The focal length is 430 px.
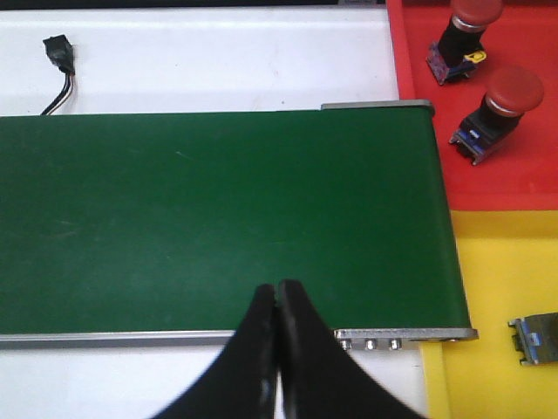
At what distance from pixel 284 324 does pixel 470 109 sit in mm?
357

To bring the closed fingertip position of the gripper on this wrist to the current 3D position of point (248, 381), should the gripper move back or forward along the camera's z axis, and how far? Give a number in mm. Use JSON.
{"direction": "back", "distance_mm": 46}

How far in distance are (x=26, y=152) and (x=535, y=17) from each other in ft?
1.554

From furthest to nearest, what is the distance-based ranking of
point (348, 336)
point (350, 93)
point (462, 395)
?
point (350, 93)
point (462, 395)
point (348, 336)

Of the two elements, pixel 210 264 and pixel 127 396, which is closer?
pixel 210 264

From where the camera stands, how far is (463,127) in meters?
0.343

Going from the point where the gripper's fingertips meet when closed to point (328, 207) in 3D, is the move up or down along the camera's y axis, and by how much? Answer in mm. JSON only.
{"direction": "up", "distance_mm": 27}

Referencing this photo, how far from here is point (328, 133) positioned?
0.973ft

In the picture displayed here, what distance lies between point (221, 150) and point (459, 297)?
17.5cm

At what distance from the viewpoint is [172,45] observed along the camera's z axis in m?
0.426

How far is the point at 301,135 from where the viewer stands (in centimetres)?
29.7

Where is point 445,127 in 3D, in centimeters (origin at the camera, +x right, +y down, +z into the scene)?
(14.8, -6.3, 37.8)

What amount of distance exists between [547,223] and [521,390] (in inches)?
4.68

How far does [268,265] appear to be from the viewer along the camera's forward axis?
0.260 metres

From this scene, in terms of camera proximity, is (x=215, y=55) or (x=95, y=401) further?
(x=215, y=55)

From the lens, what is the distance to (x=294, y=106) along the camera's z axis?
39.1cm

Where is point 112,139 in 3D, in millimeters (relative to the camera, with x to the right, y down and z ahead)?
(-114, -42, 299)

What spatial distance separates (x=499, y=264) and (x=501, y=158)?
0.094 meters

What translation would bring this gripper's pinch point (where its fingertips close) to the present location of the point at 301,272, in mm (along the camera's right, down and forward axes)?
(12, 12, 141)

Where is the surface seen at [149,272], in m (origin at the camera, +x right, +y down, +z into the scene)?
(-0.076, 0.044, 0.260)

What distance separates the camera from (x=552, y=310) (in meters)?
0.309

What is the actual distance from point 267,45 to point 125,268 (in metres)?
0.264

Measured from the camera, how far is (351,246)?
26.3 centimetres

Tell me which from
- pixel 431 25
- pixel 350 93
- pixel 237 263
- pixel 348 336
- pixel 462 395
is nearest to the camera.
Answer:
pixel 348 336

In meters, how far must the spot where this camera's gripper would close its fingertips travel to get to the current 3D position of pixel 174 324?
0.149

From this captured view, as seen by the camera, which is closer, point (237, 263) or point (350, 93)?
point (237, 263)

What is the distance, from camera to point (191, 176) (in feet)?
0.940
